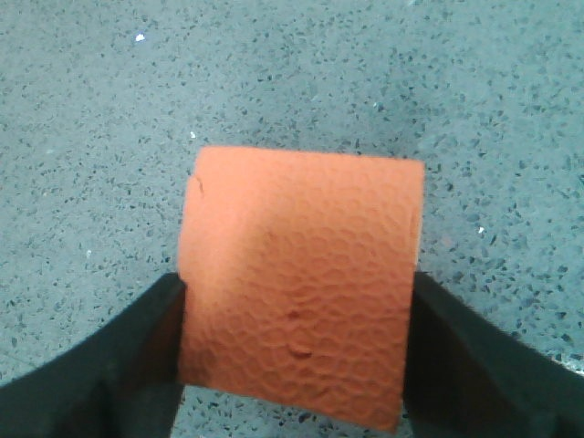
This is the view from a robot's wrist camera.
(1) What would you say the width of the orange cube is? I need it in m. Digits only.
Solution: 0.053
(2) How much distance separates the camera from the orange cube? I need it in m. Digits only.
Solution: 0.100
